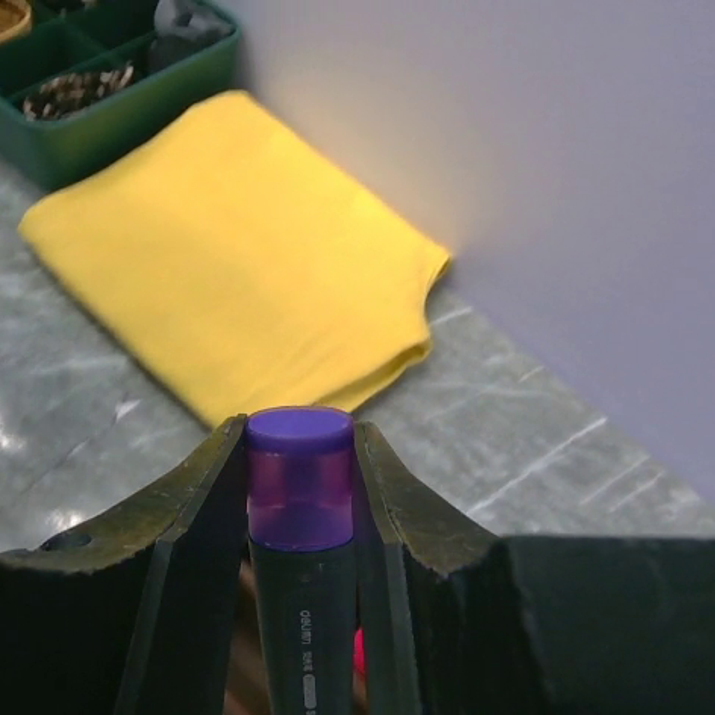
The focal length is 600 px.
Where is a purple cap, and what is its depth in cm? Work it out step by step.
Location: (300, 446)
Edges: (299, 408), (299, 550)
Apparent span = 550 - 408 = 142 px
Real span ≈ 3.3 cm
Depth = focal length × real span / apparent span = 600 × 3.3 / 142 = 13.9 cm
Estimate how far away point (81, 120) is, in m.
0.44
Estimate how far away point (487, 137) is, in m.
0.45
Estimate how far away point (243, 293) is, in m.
0.46
